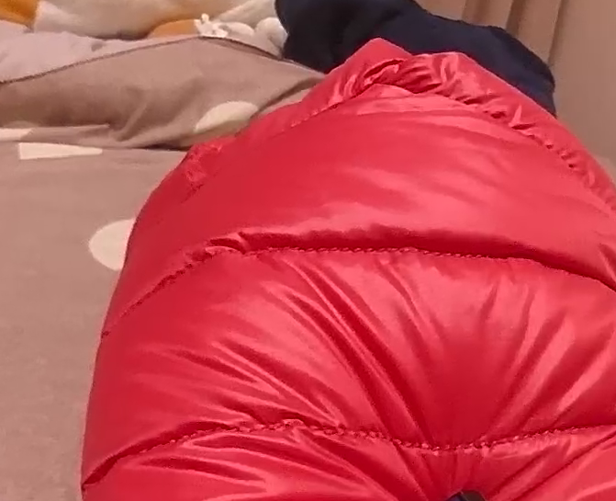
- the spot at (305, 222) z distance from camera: 12 cm
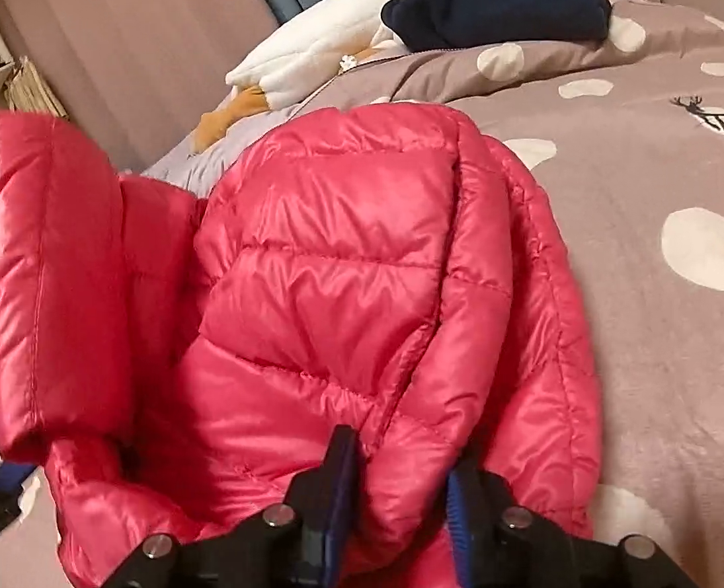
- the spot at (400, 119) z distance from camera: 14 cm
